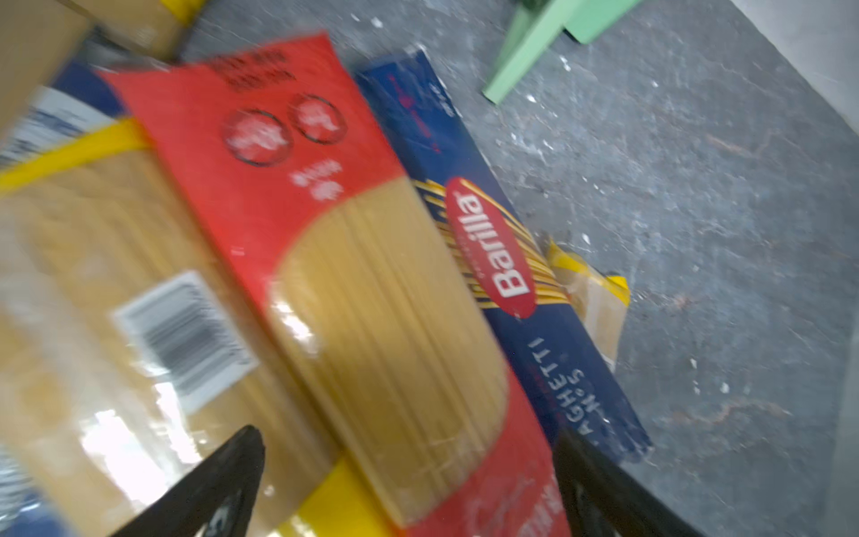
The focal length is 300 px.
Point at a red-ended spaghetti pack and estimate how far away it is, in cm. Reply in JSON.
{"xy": [261, 125], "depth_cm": 10.9}
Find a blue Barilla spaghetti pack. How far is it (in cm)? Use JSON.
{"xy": [571, 386], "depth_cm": 16.6}
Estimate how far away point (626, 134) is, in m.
0.282
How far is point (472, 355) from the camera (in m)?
0.131
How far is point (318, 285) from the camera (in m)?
0.110
